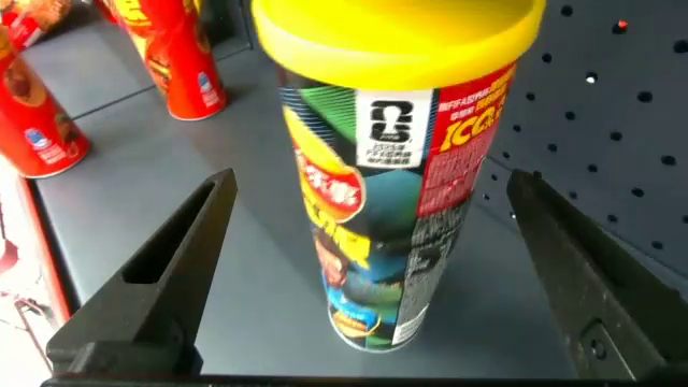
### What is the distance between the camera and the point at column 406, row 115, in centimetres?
Its depth is about 8.0 centimetres.

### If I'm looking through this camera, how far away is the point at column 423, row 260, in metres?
The point at column 423, row 260 sits about 0.137 metres away.

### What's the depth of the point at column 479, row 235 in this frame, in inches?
Roughly 11.3 inches from the viewpoint.

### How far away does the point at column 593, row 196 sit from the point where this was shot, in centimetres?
I'd say 22.7 centimetres.

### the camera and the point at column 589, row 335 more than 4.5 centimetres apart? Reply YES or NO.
YES

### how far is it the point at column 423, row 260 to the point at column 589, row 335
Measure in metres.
Around 0.062 metres, point to point.

